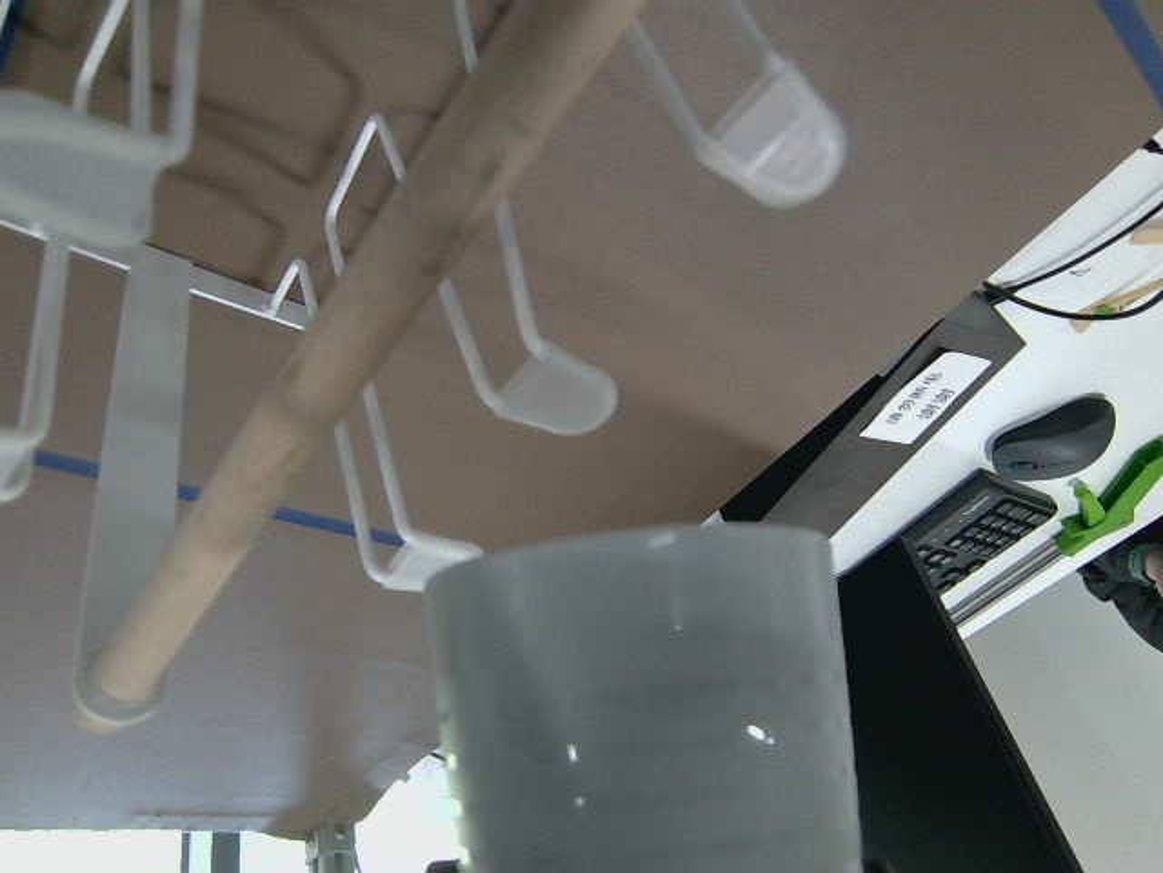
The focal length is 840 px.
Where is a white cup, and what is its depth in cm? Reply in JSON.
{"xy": [644, 690], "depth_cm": 11.4}
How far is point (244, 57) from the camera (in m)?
0.260
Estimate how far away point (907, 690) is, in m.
0.502
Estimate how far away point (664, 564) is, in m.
0.117
